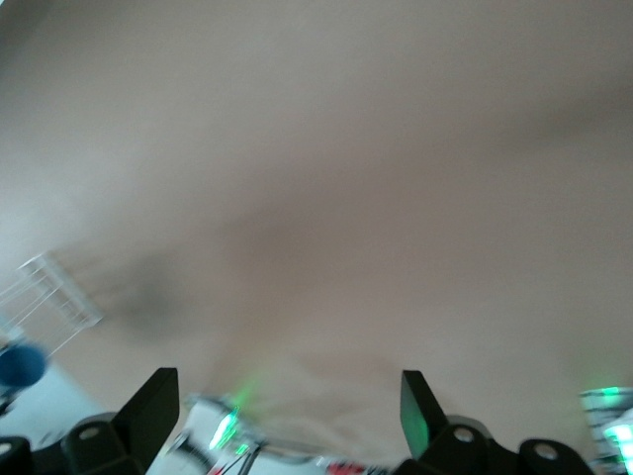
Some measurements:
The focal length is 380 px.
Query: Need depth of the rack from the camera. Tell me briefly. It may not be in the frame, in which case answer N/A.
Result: About 108.1 cm.
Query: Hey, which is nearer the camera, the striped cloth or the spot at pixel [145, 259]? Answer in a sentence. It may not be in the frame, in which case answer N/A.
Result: N/A
